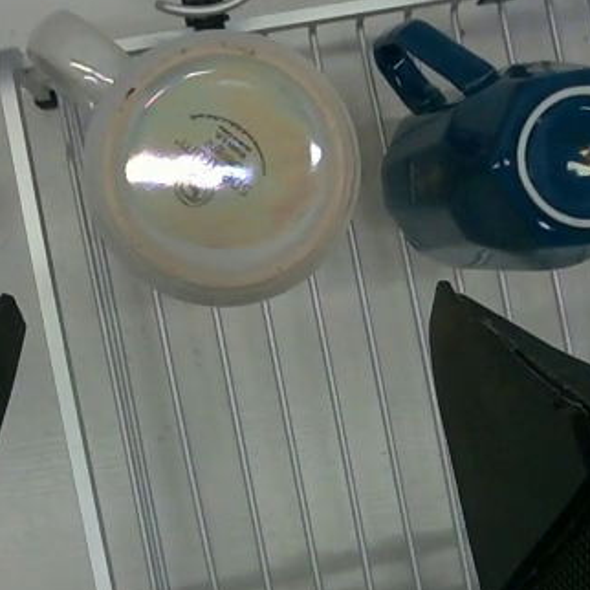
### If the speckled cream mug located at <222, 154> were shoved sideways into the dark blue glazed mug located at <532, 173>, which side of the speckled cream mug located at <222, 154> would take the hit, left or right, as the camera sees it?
right

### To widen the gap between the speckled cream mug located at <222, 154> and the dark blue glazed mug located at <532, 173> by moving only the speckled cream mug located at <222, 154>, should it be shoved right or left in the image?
left

